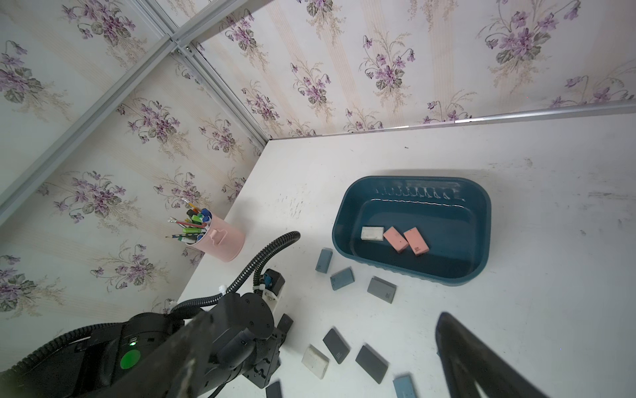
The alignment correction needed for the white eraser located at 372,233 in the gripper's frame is 102 mm to the right and 172 mm down.
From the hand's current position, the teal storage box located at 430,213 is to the right.
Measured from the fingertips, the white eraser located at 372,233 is 369 mm away.
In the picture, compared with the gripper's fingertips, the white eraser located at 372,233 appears higher.
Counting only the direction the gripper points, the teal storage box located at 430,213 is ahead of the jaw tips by 305 mm.
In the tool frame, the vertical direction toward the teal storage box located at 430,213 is down.
